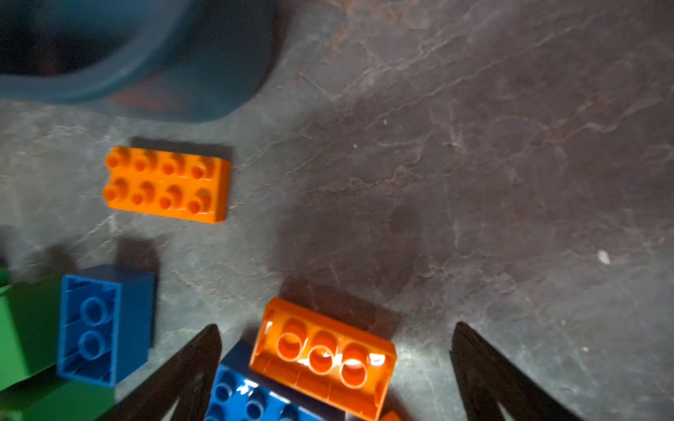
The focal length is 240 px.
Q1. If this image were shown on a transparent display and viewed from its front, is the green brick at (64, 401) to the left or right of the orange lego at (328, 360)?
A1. left

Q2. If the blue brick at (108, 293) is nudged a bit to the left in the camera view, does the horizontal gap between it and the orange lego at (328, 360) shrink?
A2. no

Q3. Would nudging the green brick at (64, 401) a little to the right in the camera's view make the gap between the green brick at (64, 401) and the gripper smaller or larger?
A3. smaller

